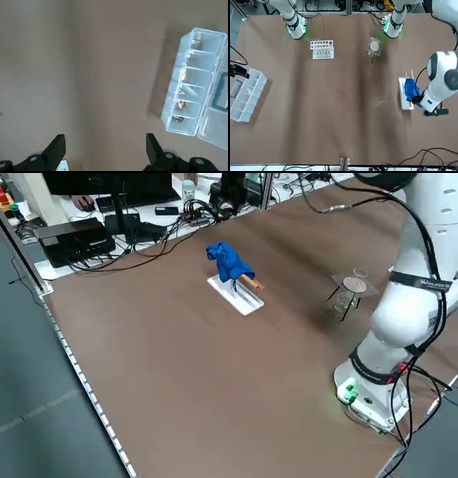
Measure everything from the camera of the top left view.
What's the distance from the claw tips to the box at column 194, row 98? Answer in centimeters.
41.9 cm.
